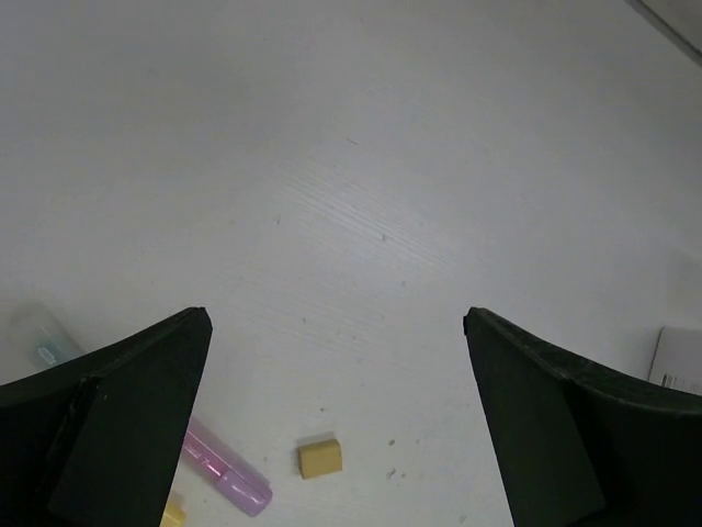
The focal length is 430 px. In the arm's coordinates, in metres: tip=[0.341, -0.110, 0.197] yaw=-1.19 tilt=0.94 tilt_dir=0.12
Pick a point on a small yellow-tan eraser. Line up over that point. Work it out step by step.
Small yellow-tan eraser: pixel (320, 458)
Spot straight below the gripper: (264, 292)
Error right in the image ≈ 0.041 m
Error up in the image ≈ -0.131 m
Image right, in the arm's axes = (cos(yaw), sin(yaw)) = (cos(-1.19), sin(-1.19)) = (0.372, -0.928)
Image up, in the arm's axes = (-sin(yaw), cos(yaw)) = (0.928, 0.372)
Move = error right * image right + error up * image up = 0.041 * (0.372, -0.928) + (-0.131) * (0.928, 0.372) = (-0.106, -0.087) m
Target = tip + move = (0.341, -0.110) + (-0.106, -0.087) = (0.235, -0.197) m
Length of the move = sqrt((-0.106)^2 + (-0.087)^2) = 0.137 m
Lined up before moving (within 0.02 m)? 0.137 >= 0.02, so no
